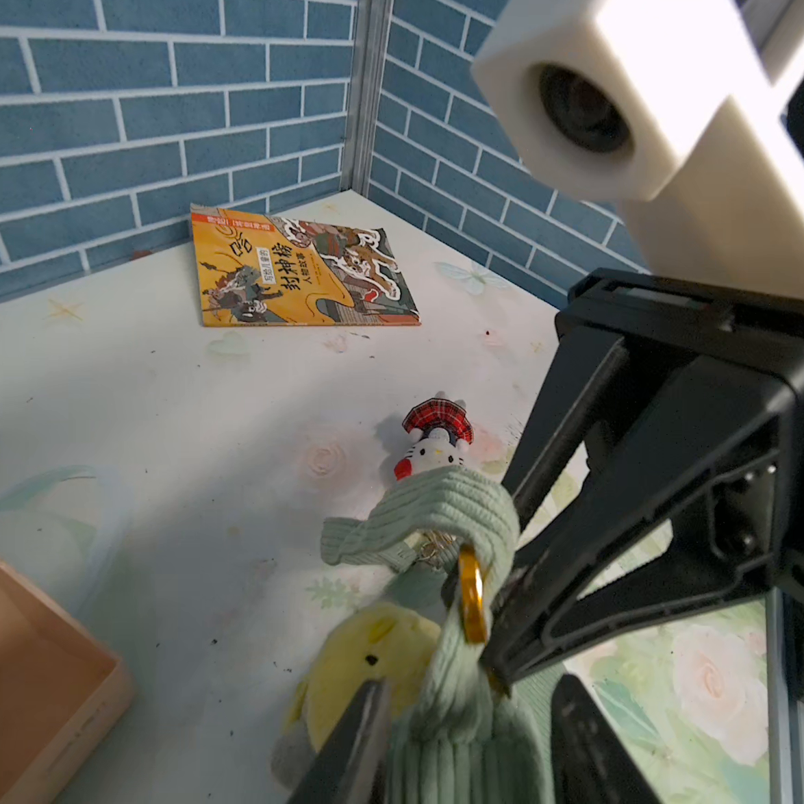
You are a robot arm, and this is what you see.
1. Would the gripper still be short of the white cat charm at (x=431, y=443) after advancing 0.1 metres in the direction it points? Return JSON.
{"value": true}
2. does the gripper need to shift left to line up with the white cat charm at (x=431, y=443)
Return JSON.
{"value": true}
